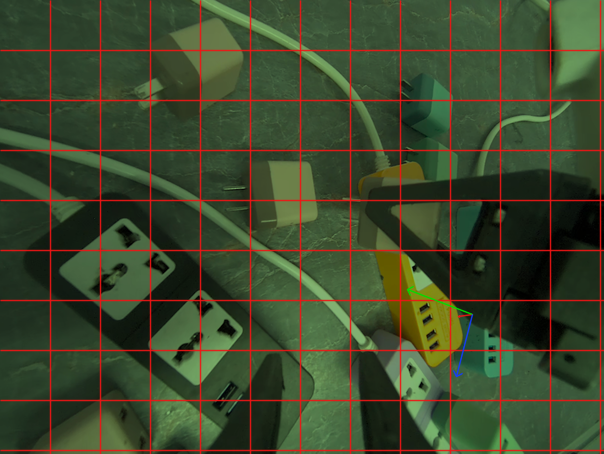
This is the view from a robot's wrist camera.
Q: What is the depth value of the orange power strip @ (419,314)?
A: 203 mm
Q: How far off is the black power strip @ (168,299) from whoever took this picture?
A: 136 mm
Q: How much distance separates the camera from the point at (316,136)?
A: 213 mm
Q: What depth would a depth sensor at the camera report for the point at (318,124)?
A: 215 mm
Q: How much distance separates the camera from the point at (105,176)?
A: 155 mm
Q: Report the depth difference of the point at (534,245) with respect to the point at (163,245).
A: -42 mm
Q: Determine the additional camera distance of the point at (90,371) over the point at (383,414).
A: 81 mm
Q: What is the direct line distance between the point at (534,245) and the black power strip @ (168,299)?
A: 167 mm
